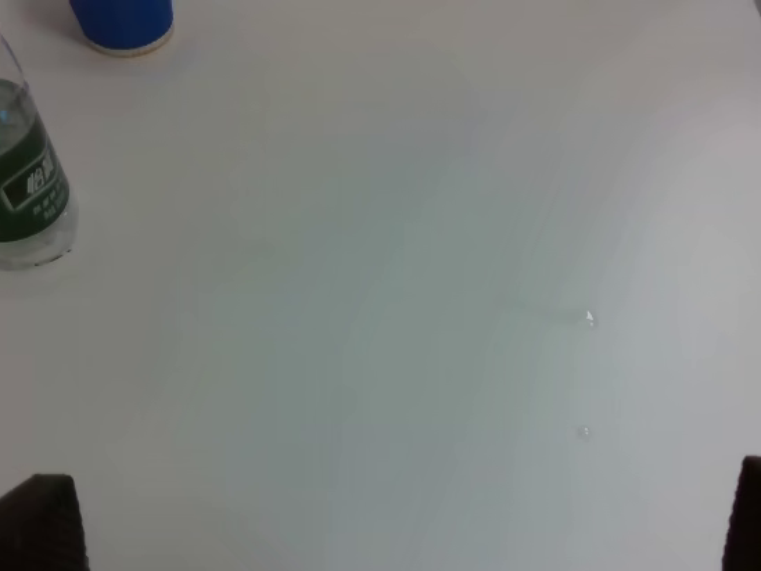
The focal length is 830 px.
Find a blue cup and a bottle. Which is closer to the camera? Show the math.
Blue cup: pixel (117, 27), depth ≈ 51.2 cm
Bottle: pixel (11, 208), depth ≈ 40.2 cm
Depths: 40.2 < 51.2
Closer: bottle
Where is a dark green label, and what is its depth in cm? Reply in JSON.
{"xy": [6, 180], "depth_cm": 38.9}
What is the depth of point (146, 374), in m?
0.405
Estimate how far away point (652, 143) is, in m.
0.509
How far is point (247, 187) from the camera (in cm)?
47.9
